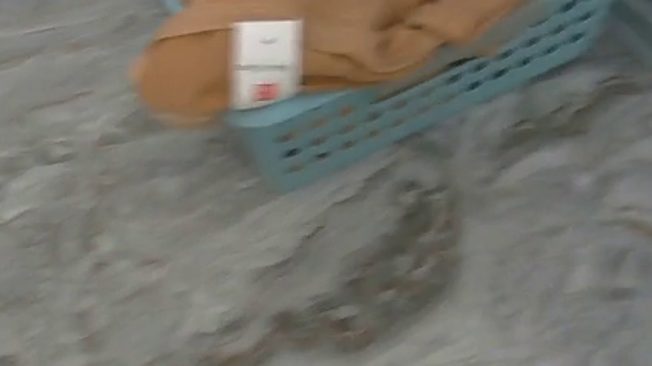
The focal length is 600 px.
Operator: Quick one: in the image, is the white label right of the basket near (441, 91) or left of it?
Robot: Left
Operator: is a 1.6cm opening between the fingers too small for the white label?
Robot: Yes
